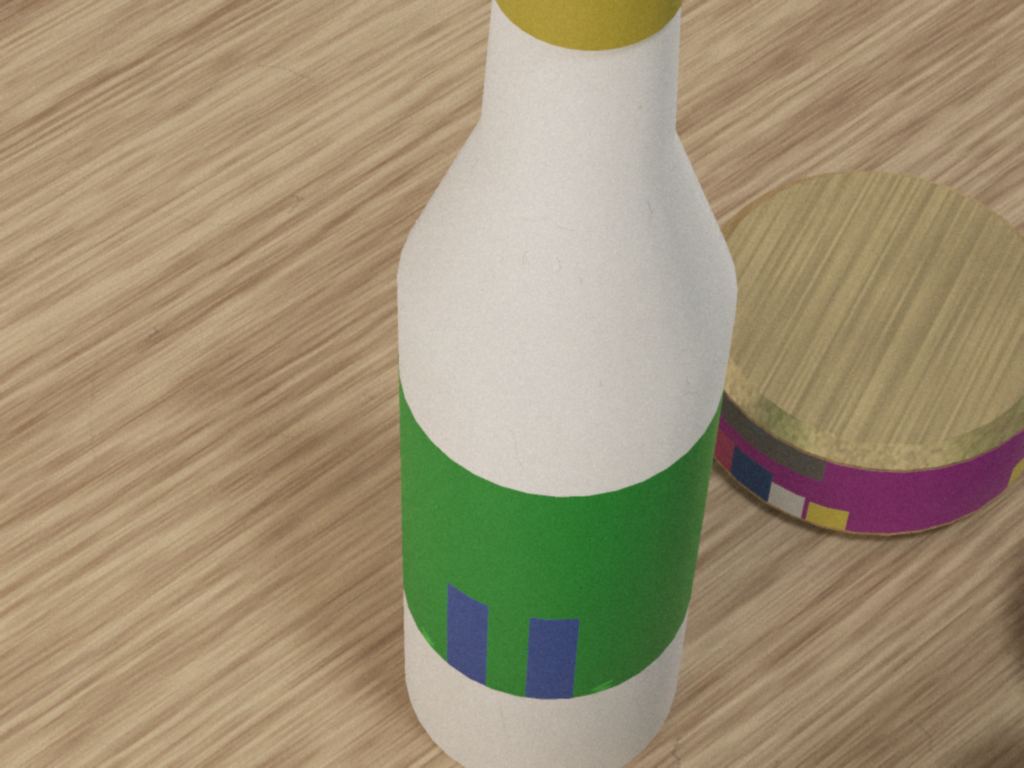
What's the z-distance of the can seen at (874, 353) from the camera? Use centimetres. Round it.
Answer: ~57 centimeters
From the camera's point of view, is the surface at (417, 244) or the surface at (389, 517) farther away?
Answer: the surface at (389, 517)
What's the additional depth of the surface at (79, 640) compared with the surface at (465, 496)? Use centimetres. Round it.
Answer: ~10 centimeters
What's the camera's distance to the surface at (413, 539)? Use centimetres. Round it.
Answer: ~50 centimeters
The can seen at (874, 353) and the surface at (528, 535): distance? Use centimetres. Round it.
Answer: ~14 centimeters
From the camera's point of view, is the surface at (528, 535) more than 20 centimeters away?
Answer: yes
At what distance from the camera does the surface at (743, 185) appear? Use centimetres. Round it.
Answer: ~65 centimeters
